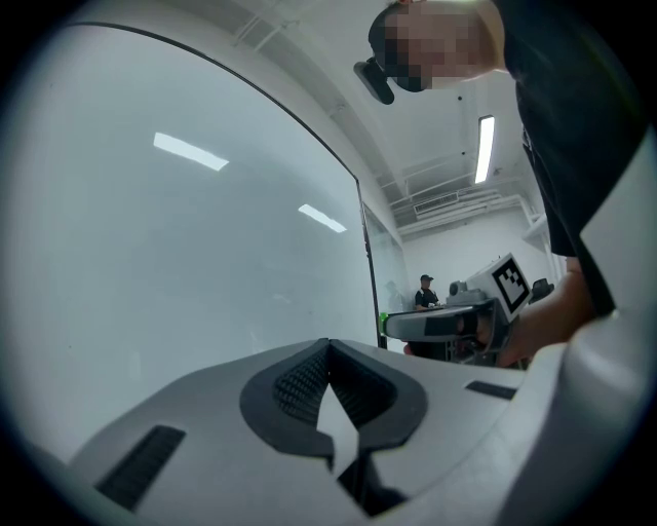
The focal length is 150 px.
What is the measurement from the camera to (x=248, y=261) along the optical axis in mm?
180

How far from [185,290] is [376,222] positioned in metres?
2.146

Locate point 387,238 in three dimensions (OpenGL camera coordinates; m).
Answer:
(0.938, 0.384, -2.363)

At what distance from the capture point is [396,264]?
2514mm

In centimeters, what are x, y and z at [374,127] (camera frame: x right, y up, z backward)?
(61.8, 183.6, -166.5)

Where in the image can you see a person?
(425, 294)

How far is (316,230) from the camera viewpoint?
0.300 m

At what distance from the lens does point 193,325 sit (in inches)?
4.55

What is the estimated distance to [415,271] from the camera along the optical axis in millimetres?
3255

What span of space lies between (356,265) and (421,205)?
3367 mm

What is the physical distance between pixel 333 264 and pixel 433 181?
357.5 cm

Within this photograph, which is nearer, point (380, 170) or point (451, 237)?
point (380, 170)

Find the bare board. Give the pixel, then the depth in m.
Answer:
[185, 237], 0.124 m

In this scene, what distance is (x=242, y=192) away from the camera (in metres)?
0.187

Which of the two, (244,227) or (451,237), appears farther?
(451,237)

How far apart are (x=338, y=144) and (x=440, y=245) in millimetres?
3020

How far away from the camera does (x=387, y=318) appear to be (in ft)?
0.555

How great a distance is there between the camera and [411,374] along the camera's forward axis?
2.21 inches

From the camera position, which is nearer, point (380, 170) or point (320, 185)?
point (320, 185)
